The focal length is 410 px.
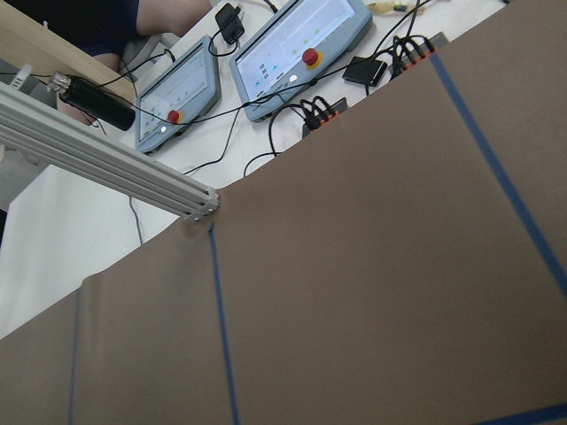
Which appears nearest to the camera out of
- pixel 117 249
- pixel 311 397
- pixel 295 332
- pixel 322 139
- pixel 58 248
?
pixel 311 397

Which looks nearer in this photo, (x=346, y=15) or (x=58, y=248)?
(x=346, y=15)

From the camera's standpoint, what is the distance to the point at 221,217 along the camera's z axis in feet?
2.120

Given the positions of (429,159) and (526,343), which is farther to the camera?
(429,159)

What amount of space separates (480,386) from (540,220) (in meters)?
0.160

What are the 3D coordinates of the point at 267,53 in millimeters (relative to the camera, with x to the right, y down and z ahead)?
(-34, -324, 842)

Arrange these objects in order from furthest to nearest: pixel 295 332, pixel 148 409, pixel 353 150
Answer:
pixel 148 409, pixel 353 150, pixel 295 332

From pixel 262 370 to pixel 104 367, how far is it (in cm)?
35.8

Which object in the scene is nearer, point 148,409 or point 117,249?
point 148,409

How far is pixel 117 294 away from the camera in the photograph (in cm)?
76.1

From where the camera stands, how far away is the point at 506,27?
45.6 centimetres

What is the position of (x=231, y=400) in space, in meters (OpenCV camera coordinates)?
(-0.068, 0.242, 0.522)

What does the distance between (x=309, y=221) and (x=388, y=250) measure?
12.0 centimetres

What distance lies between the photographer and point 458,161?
1.445ft

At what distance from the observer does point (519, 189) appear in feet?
1.291

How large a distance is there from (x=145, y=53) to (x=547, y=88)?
137.2 centimetres

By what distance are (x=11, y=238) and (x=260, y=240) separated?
133.3cm

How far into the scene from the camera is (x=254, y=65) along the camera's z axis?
0.858 m

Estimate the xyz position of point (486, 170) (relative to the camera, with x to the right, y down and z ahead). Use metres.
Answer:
(0.207, -0.042, 0.419)

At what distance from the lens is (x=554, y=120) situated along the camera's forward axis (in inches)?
15.53

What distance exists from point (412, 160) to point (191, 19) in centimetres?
102.4

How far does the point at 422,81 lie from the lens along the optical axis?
1.646ft

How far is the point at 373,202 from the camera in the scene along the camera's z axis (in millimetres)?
488
